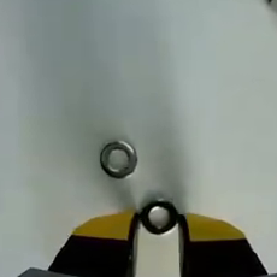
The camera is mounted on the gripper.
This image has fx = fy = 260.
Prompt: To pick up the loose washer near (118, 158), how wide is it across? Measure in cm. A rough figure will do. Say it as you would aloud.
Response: Two centimetres

